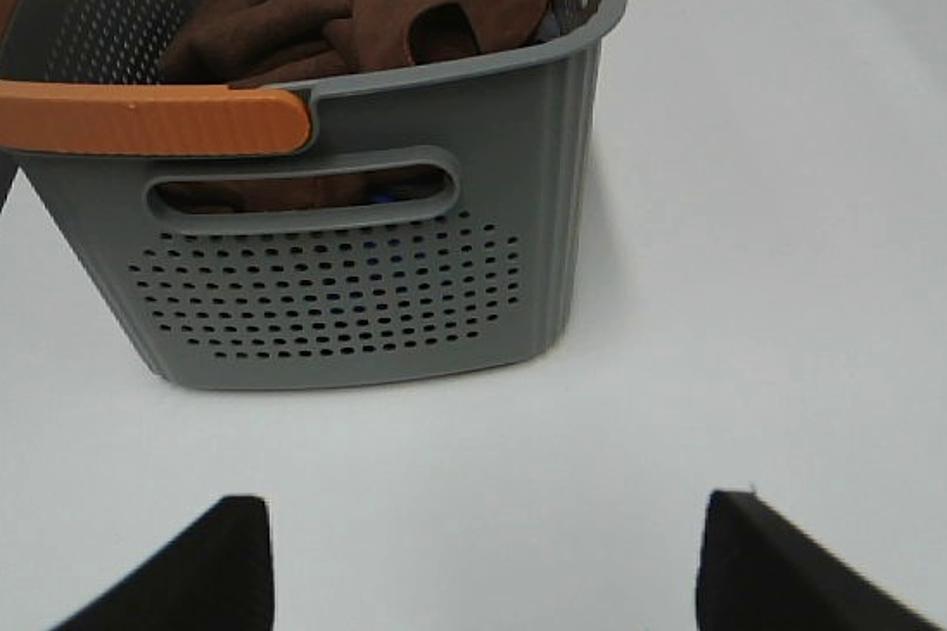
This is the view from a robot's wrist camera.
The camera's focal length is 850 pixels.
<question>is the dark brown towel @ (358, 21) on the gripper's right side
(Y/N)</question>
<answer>N</answer>
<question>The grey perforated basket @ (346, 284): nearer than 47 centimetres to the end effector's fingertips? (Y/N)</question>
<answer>Y</answer>
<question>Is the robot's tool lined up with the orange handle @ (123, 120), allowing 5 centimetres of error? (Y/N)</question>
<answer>N</answer>
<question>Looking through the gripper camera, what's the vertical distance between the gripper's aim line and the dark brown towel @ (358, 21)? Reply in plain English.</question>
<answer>Shift 6.5 centimetres up to line up.</answer>
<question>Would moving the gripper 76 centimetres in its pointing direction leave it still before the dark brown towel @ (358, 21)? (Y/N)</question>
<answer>N</answer>
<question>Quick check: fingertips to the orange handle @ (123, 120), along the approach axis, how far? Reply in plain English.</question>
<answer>Looks like 20.6 centimetres.</answer>
